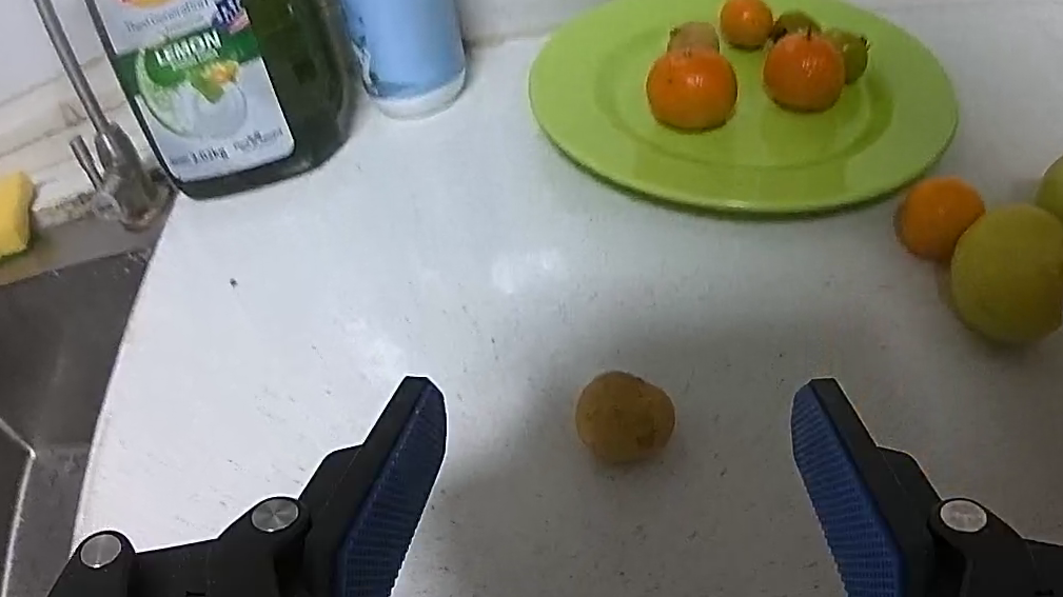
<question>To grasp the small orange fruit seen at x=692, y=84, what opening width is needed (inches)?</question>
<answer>1.7</answer>
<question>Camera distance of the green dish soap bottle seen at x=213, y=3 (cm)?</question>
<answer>23.6</answer>
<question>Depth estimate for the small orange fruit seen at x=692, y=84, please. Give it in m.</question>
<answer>0.290</answer>
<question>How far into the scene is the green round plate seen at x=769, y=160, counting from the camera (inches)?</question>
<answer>11.3</answer>
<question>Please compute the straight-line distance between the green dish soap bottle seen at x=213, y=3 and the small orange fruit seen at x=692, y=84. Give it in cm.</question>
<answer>22.4</answer>
